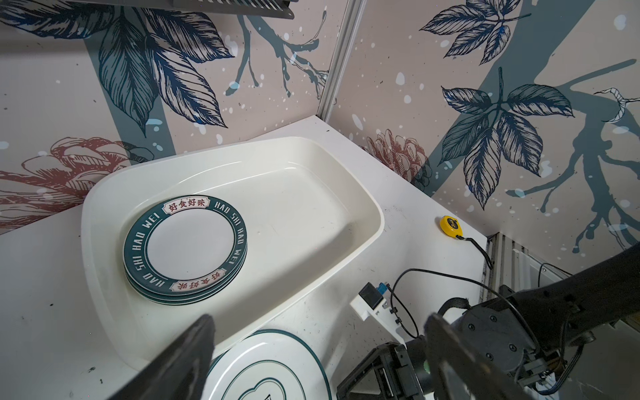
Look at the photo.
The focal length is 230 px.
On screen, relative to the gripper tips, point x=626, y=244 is higher.
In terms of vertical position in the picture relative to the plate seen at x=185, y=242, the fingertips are further down.
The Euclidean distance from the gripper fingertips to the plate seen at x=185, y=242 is 378 millimetres.
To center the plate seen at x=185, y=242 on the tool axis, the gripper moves 228 millimetres left and 157 millimetres down.
